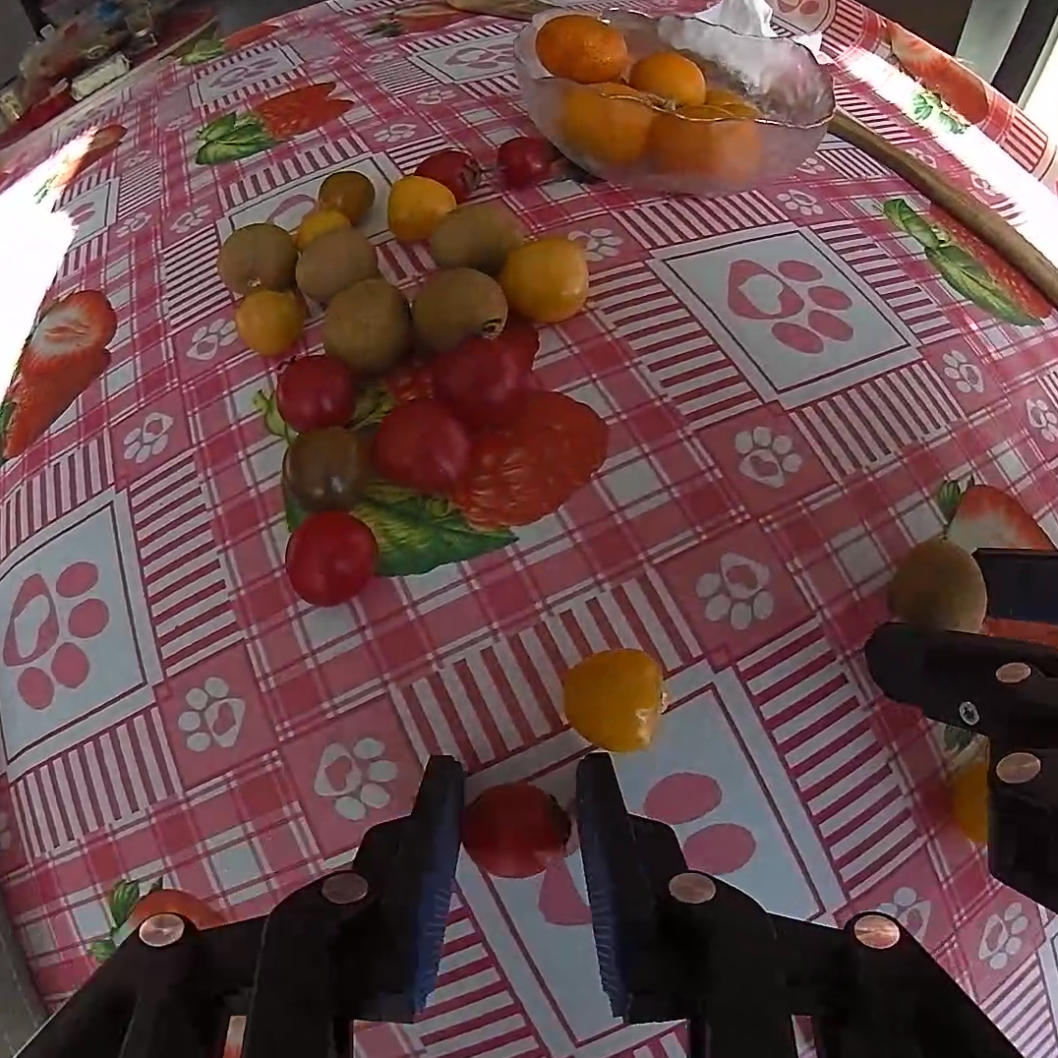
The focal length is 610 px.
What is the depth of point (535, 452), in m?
0.15
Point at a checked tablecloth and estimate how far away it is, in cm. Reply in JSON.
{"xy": [711, 497], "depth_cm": 14.4}
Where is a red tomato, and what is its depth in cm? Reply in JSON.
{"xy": [514, 831], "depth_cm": 11.0}
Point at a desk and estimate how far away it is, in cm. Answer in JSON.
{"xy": [760, 457], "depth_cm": 14.7}
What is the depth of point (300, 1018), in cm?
5.2
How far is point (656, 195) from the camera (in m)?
0.18
